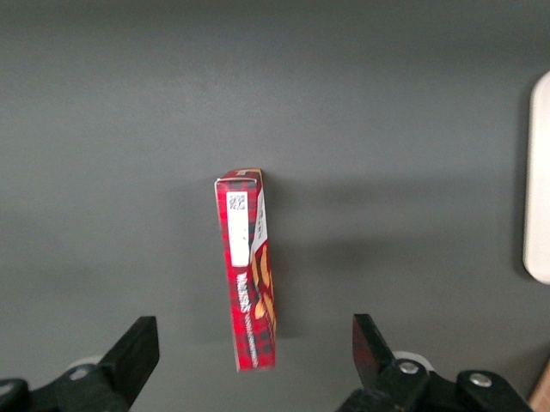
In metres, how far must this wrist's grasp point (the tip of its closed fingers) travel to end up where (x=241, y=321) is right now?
0.200

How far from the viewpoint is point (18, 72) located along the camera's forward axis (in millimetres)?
391

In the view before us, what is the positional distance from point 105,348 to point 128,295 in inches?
3.66

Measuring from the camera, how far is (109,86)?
1.288ft

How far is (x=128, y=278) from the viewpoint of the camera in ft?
1.466

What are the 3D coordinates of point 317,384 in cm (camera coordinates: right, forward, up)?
(5.8, 48.0, -25.3)

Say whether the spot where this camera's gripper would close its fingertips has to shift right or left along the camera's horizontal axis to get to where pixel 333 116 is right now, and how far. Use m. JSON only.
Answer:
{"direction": "right", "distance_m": 0.079}

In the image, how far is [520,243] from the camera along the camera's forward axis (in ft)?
1.402

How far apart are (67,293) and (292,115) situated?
15.18 inches

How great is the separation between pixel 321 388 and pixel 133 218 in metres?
0.356

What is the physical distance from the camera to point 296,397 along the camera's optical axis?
19.13 inches

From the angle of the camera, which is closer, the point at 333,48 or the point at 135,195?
the point at 333,48

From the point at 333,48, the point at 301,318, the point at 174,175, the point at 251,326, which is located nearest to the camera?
the point at 251,326

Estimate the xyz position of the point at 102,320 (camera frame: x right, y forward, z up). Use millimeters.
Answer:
(-244, 462, -154)

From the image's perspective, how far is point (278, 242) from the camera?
0.432 metres

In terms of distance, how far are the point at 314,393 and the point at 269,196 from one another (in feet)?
0.984

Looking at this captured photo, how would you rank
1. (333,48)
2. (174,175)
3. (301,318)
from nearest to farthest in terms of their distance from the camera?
1. (333,48)
2. (174,175)
3. (301,318)

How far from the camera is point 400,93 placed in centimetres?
39.0

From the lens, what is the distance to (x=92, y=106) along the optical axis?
0.398m

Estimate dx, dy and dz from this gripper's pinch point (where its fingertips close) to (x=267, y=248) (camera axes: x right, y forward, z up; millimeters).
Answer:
(0, 266, 3)

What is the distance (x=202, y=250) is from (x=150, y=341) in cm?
29.8

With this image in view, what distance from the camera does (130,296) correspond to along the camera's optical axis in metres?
0.453

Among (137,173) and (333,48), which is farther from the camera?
(137,173)

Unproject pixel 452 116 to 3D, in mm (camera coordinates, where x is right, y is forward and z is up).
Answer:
(209, 395, 112)

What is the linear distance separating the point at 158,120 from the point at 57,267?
24.4 cm

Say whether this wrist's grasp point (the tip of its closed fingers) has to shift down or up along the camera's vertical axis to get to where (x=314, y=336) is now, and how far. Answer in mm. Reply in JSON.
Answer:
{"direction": "down", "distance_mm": 123}

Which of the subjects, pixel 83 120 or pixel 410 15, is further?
pixel 83 120
